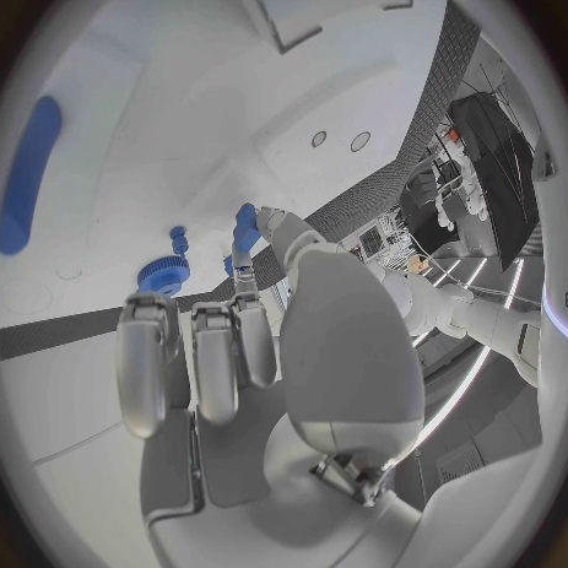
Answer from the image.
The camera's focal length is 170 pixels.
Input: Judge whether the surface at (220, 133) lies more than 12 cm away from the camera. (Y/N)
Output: N.
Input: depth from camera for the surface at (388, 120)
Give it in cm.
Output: 10.9
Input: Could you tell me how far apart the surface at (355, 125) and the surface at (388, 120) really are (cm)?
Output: 4.6
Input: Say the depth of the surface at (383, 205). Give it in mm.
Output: 435
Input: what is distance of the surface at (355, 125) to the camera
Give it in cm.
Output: 10.4
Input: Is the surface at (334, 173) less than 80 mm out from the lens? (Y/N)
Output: N.
